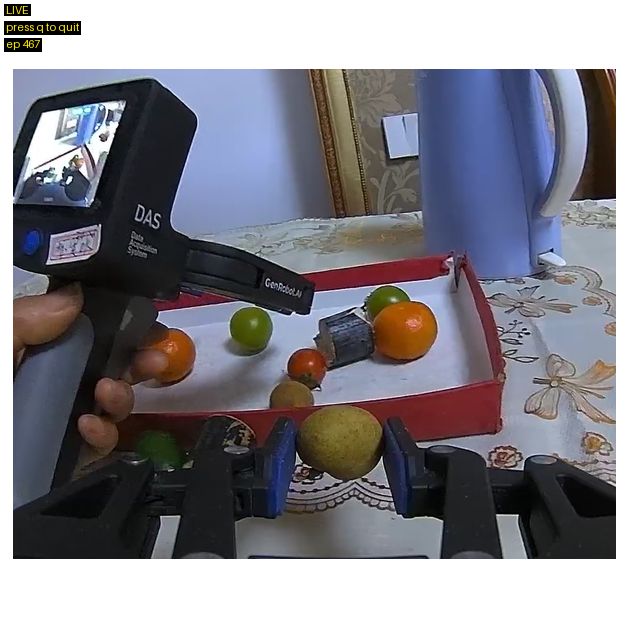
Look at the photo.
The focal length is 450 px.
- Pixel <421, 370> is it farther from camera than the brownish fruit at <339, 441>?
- yes
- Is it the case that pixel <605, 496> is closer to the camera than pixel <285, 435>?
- yes
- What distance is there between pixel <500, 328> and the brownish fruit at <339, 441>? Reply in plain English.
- It's about 9.6 inches.
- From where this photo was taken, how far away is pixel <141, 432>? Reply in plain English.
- About 10.2 inches from the camera.
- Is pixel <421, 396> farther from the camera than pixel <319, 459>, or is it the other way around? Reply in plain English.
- Farther: pixel <421, 396>
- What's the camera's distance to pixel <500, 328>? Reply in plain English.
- Close to 13.0 inches.
